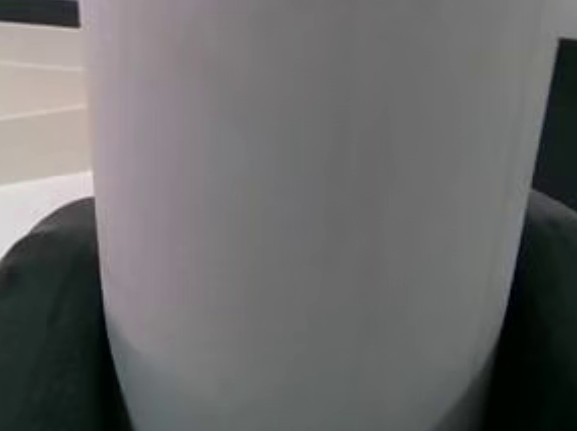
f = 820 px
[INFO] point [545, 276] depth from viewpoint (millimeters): 69
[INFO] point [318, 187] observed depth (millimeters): 55
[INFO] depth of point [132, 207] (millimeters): 60
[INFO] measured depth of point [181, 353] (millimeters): 63
